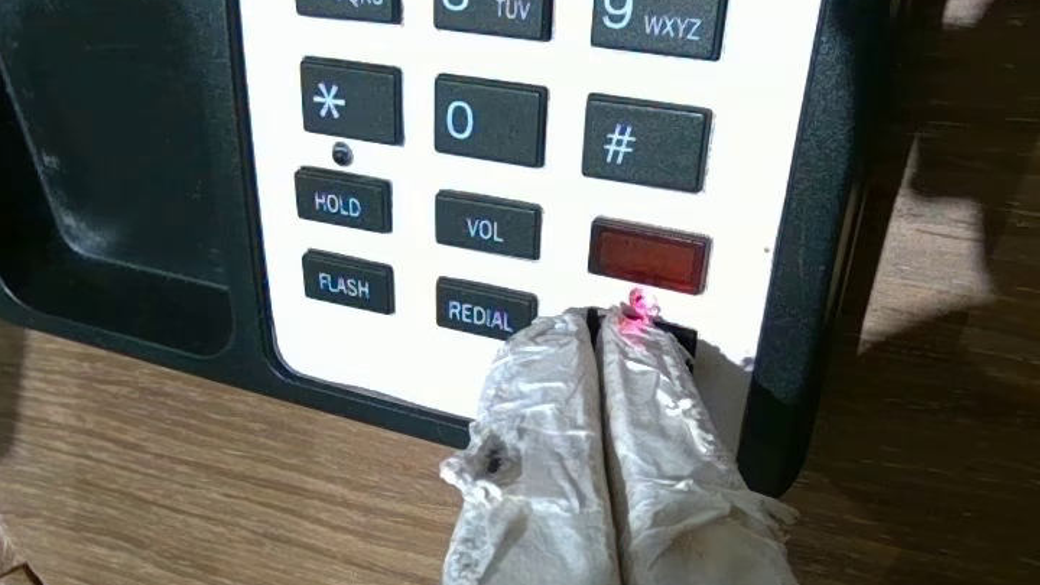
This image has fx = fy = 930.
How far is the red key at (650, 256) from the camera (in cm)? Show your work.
Actual span ≈ 1.5 cm
Edges: (591, 245), (707, 267)
Span in pixels = √((707 - 591)² + (267 - 245)²) = 118 px
Distance from the camera = focal length × actual span / span in pixels = 930 × 1.5 / 118 = 11.8 cm
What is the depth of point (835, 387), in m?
0.147
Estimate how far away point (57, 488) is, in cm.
23.4
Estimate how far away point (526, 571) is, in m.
0.091
